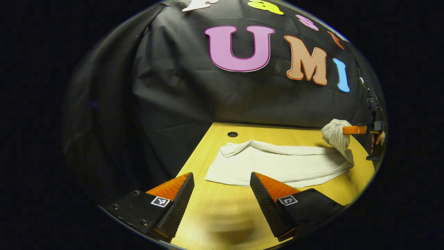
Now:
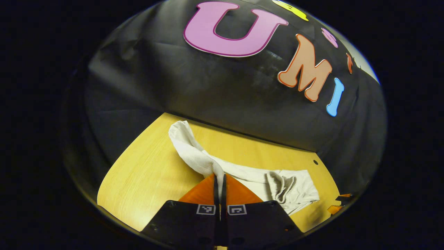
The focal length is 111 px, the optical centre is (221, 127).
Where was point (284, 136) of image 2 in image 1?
[313, 120]
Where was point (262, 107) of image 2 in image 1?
[286, 100]
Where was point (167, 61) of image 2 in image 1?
[208, 83]
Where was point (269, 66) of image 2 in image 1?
[278, 69]
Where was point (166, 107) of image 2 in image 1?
[214, 117]
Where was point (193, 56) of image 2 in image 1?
[226, 76]
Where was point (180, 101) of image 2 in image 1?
[226, 110]
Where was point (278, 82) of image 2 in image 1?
[289, 79]
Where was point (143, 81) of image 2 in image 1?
[192, 101]
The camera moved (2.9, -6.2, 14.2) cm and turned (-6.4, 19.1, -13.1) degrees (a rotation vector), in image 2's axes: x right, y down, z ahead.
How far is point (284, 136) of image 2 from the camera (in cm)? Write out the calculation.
In image 1: (313, 120)
Lens distortion: too large to triangulate
Estimated depth ≈ 52.1 cm
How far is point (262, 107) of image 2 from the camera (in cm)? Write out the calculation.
In image 1: (286, 100)
Lens distortion: too large to triangulate
Estimated depth ≈ 41.4 cm
